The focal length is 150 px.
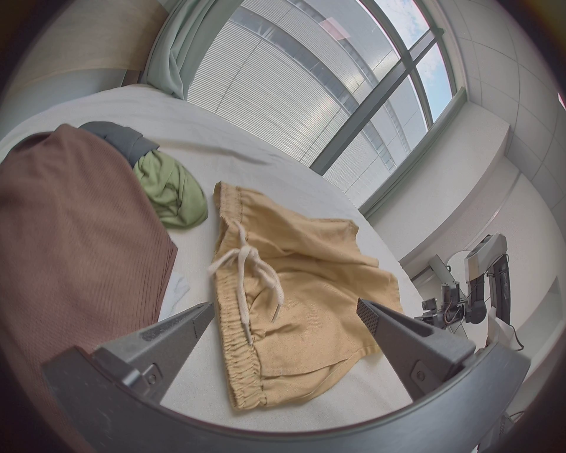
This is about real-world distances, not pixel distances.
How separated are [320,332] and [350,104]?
1.64 meters

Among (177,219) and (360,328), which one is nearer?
(177,219)

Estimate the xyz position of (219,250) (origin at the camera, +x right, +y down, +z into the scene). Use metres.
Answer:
(-0.065, 0.024, 0.150)

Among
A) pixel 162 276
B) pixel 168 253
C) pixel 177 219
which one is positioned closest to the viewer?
pixel 162 276

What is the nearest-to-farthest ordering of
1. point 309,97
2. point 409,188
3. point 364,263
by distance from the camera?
point 364,263, point 309,97, point 409,188

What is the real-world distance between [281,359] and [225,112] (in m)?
1.25

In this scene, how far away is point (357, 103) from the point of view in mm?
1080

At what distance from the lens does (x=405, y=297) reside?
1.644 ft

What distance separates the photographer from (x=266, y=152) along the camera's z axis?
0.74m

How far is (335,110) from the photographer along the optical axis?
43.02 inches

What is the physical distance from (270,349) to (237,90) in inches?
49.44

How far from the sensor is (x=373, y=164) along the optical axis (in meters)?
1.54

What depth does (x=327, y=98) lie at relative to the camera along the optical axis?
99.6 cm

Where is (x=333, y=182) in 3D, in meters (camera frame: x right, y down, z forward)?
(0.553, -0.478, 1.573)

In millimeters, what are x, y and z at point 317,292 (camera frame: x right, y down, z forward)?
(58, 109, 238)

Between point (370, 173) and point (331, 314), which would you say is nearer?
point (331, 314)

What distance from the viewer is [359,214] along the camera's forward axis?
1239 millimetres

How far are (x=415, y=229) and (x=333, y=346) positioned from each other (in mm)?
2043

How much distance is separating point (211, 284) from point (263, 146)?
834 millimetres

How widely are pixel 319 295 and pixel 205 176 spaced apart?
306mm

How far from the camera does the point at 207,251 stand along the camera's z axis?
180 mm

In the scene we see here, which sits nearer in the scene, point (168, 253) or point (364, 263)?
point (168, 253)

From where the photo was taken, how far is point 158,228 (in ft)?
0.45
